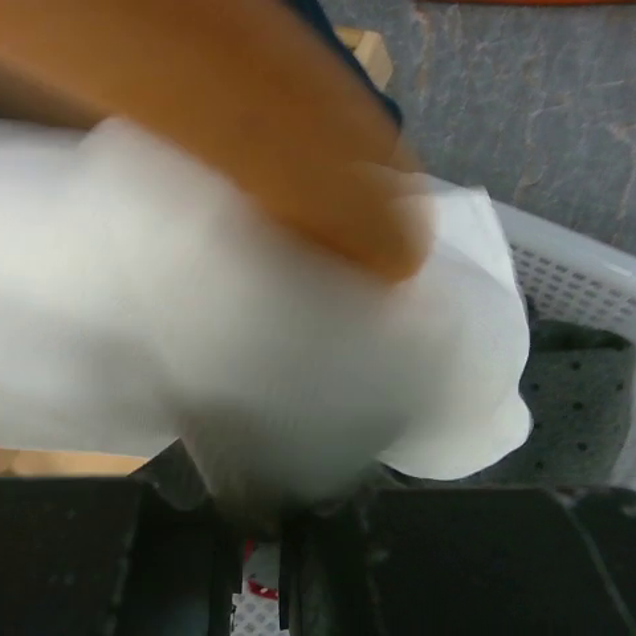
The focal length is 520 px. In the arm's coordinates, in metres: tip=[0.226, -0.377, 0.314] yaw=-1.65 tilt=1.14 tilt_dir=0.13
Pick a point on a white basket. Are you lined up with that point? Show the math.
White basket: at (581, 281)
Where the gripper would land if it went straight down: (426, 414)
Error right in the image ≈ 0.109 m
Error up in the image ≈ 0.073 m
Image right, in the arm's axes = (cos(yaw), sin(yaw)) = (cos(-1.65), sin(-1.65)) = (-0.079, -0.997)
Image up, in the arm's axes = (-sin(yaw), cos(yaw)) = (0.997, -0.079)
Move = error right × image right + error up × image up = 0.109 × (-0.079, -0.997) + 0.073 × (0.997, -0.079) = (0.064, -0.114) m
Goal = tip + move = (0.226, -0.377) + (0.064, -0.114) = (0.290, -0.491) m
Length of the move = √(0.064² + (-0.114)²) = 0.131 m
Lined up (within 0.02 m)? 0.131 ≥ 0.02, so no
